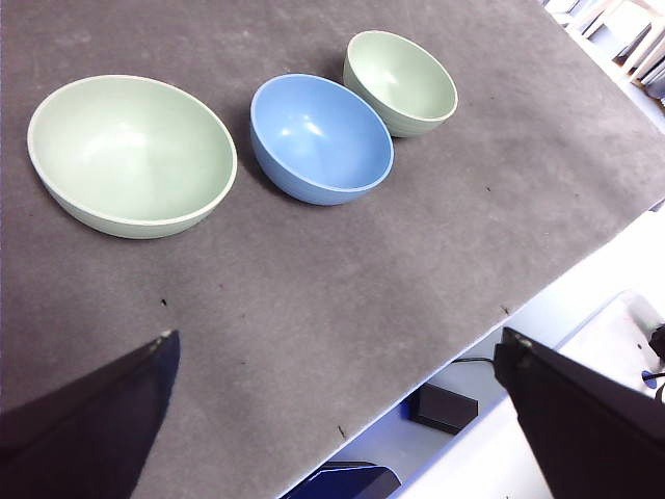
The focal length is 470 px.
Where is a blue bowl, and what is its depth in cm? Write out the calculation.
Location: (320, 138)
Edge pixels: (250, 139), (391, 139)
Apparent size = 391 - 250 = 141 px
Actual size ≈ 13.5 cm
Depth = focal length · actual size / apparent size = 470 · 13.5 / 141 = 45.0 cm
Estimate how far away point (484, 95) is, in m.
0.684
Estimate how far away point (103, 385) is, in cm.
8.4
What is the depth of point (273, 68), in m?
0.529
